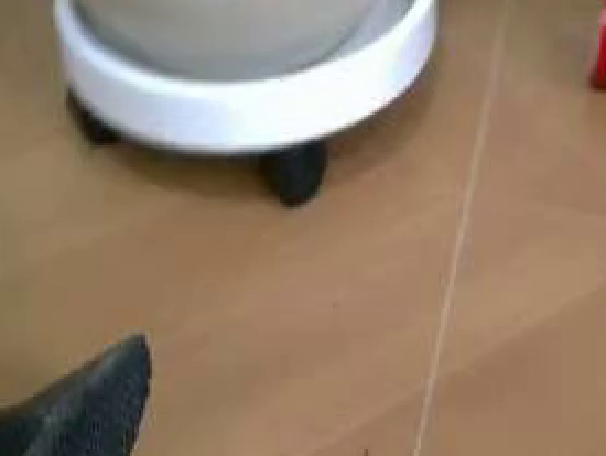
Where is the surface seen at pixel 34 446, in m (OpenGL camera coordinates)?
(-0.031, -0.019, -0.085)

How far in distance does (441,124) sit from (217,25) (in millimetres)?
280

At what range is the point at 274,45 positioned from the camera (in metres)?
0.64

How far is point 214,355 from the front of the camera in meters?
0.60

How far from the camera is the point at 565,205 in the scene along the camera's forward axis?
0.69 m

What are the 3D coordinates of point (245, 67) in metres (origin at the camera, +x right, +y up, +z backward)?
(-0.048, 0.104, -0.655)

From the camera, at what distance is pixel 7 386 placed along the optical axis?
596 millimetres

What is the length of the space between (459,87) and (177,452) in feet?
1.56

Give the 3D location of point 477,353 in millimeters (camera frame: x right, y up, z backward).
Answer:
(146, -78, -580)

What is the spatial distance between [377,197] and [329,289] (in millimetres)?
113

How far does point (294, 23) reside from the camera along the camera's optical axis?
63.4cm

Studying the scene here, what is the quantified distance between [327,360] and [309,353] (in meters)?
0.02

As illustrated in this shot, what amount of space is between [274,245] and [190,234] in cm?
8.2

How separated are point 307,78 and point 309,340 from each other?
0.579 feet

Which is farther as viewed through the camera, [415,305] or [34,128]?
[34,128]

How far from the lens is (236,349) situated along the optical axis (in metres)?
0.60

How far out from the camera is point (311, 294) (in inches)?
25.17

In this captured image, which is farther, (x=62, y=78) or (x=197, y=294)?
(x=62, y=78)

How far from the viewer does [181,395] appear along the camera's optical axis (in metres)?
0.58

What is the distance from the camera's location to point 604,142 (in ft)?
2.47
